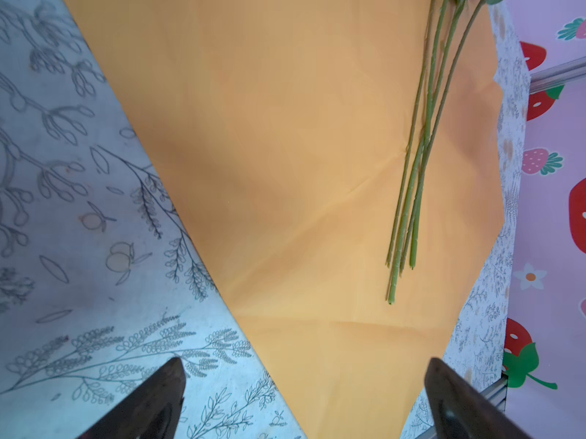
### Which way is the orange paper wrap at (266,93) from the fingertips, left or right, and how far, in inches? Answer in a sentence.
The side offset from the fingertips to the orange paper wrap at (266,93) works out to 0.9 in to the left.

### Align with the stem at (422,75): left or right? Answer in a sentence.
With respect to the fingers, the stem at (422,75) is located on the right.

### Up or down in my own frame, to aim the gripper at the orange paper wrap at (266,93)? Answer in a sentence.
For pointing at the orange paper wrap at (266,93), the required vertical shift in the gripper frame is up.

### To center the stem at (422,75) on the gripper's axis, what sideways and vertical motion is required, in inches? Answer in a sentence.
To center the stem at (422,75) on the tool axis, the gripper moves 5.3 in to the right and 4.3 in up.

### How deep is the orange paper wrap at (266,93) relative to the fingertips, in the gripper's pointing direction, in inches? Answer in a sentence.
Depth-wise, along the approach, the orange paper wrap at (266,93) lies in front of the fingers by 4.6 in.

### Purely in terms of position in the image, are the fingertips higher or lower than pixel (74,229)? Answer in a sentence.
The fingertips are lower in the image.

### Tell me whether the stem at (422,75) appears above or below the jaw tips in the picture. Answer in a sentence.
The stem at (422,75) appears above the jaw tips in the picture.

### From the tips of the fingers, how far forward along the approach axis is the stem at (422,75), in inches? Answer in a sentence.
The forward offset of the stem at (422,75) from the gripper's fingertips along the gripper's pointing direction is 10.1 in.

